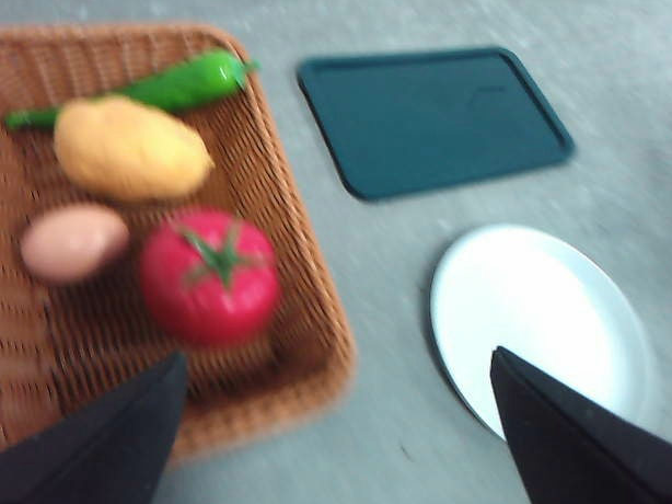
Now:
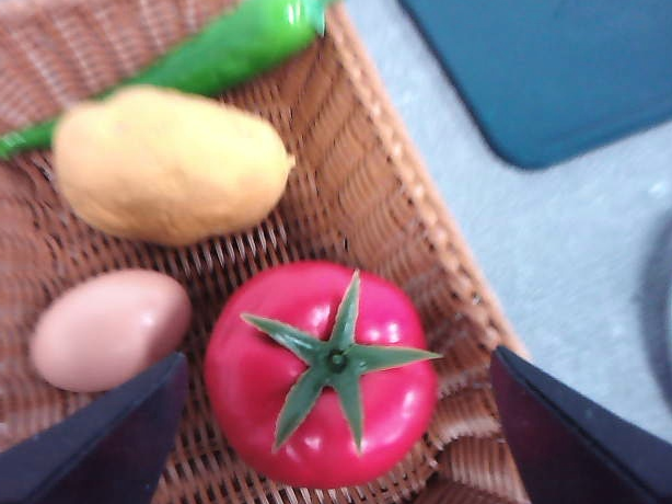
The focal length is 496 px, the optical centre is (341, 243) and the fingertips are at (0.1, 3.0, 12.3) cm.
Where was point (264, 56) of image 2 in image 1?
[201, 94]
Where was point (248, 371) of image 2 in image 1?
[168, 258]
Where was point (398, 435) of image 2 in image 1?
[252, 306]
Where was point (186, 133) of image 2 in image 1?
[148, 129]
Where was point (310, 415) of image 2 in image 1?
[202, 284]
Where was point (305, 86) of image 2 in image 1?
[227, 121]
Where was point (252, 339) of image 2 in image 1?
[173, 242]
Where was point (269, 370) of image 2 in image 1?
[181, 259]
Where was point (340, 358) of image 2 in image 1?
[225, 262]
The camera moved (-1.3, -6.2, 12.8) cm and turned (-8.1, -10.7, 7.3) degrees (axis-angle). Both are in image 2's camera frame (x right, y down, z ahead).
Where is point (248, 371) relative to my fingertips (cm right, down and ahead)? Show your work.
In image 1: (168, 258)
Lens distortion: small
Without the rotation = (168, 258) rotated by (8.1, 10.7, -7.3) degrees = (265, 204)
Disparity in y = 204 - 371 = -167 px
Pixels from centre = 204 - 243 = -39 px
Depth = (focal length · move down - pixels from centre · move ahead) / disparity = (496 · (-6.2) - (-39) · 12.8) / (-167) = (-3075.2 - (-499.2)) / (-167) = -2576 / (-167) = 15.4 cm
Right of the camera = (x - centre x) · depth / focal length = (248 - 341) · 15.4 / 496 = -2.9 cm
Down from the camera = (y - centre y) · depth / focal length = (371 - 243) · 15.4 / 496 = 4.0 cm
Offset = (right, down, depth) - fingertips = (-2.9, 4.0, 15.4) - (0.1, 3.0, 12.3) = (-3.0, 1.0, 3.1) cm
Between the fingers? no
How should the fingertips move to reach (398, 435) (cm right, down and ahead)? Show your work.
In image 1: (252, 306)
Lens distortion: small
Without the rotation = (252, 306) rotated by (8.1, 10.7, -7.3) degrees = (350, 240)
Disparity in y = 240 - 435 = -195 px
Pixels from centre = 240 - 243 = -3 px
Depth = (focal length · move down - pixels from centre · move ahead) / disparity = (496 · (-6.2) - (-3) · 12.8) / (-195) = (-3075.2 - (-38.4)) / (-195) = -3036.8 / (-195) = 15.6 cm
Right of the camera = (x - centre x) · depth / focal length = (398 - 341) · 15.6 / 496 = 1.8 cm
Down from the camera = (y - centre y) · depth / focal length = (435 - 243) · 15.6 / 496 = 6.0 cm
Offset = (right, down, depth) - fingertips = (1.8, 6.0, 15.6) - (0.1, 3.0, 12.3) = (1.7, 3.0, 3.3) cm
Between the fingers? no
